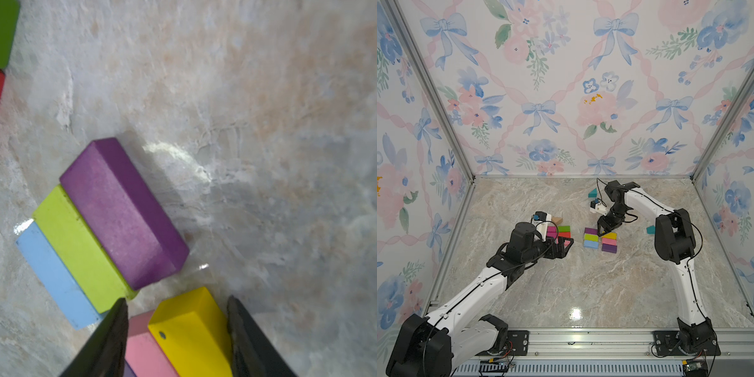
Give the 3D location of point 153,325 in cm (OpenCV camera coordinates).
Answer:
(-1.7, 5.9, 9.7)

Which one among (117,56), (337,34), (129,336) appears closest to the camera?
(337,34)

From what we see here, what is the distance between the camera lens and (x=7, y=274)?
0.16 meters

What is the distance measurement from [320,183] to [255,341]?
0.173 feet

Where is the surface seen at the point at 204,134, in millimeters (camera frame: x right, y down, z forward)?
(6, -19, 80)

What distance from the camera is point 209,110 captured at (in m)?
0.08

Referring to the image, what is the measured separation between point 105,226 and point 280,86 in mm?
83

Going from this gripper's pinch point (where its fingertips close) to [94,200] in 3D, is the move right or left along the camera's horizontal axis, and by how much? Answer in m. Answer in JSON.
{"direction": "left", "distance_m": 0.037}

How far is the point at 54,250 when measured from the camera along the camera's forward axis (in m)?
0.11

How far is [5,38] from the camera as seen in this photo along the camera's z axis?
0.09 m

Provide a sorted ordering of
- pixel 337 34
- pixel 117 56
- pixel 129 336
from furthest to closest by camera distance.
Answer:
pixel 129 336 > pixel 117 56 > pixel 337 34

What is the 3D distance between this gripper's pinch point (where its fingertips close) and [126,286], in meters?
0.03

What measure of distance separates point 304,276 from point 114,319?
7.4 centimetres

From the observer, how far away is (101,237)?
3.65 inches

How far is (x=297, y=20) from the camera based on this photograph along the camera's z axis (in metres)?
0.06

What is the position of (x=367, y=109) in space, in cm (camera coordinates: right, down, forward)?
(5.2, -2.1, 6.3)

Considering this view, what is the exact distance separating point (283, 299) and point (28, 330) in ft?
0.68

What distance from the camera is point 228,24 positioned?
0.222ft

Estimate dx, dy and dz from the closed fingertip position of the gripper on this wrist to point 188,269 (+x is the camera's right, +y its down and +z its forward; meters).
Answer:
(0.003, -0.015, 0.005)

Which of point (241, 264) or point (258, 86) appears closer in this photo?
point (258, 86)

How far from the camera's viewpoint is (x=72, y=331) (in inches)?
5.94

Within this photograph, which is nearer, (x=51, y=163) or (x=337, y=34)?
(x=337, y=34)

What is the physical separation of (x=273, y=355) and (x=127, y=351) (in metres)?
0.08

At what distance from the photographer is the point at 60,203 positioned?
0.10m

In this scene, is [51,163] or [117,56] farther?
[51,163]

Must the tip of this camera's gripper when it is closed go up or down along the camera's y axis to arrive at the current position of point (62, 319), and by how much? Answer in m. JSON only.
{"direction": "down", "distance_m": 0.039}

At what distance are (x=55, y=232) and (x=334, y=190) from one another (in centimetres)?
11.9
